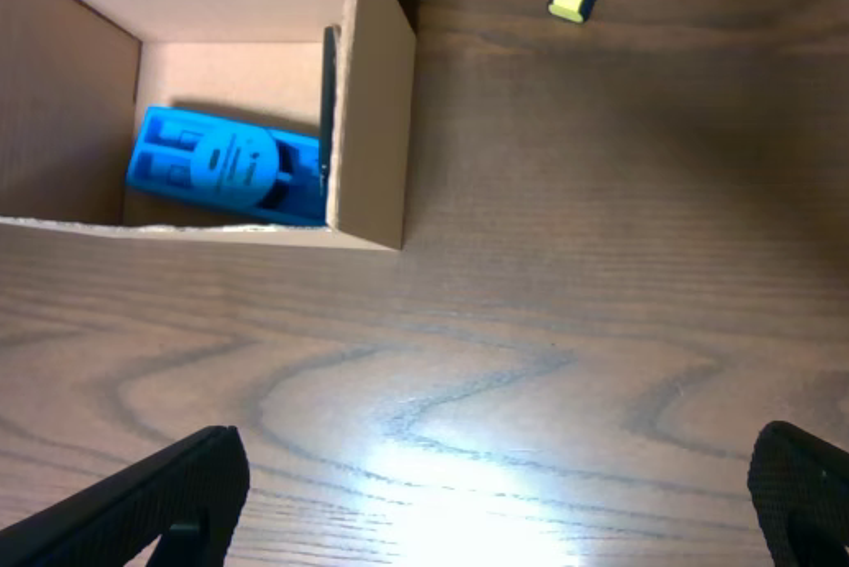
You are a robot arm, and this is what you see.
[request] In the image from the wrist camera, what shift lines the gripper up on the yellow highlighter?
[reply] Right: 0.038 m, up: 0.080 m.
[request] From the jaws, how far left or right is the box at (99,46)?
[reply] Left: 0.239 m.
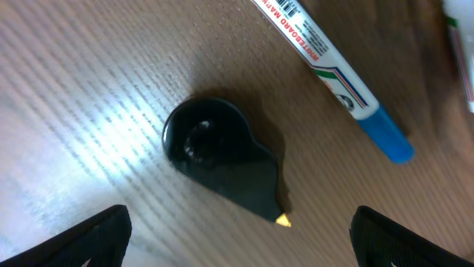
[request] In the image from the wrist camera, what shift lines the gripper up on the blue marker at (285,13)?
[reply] Right: 0.023 m, up: 0.073 m.
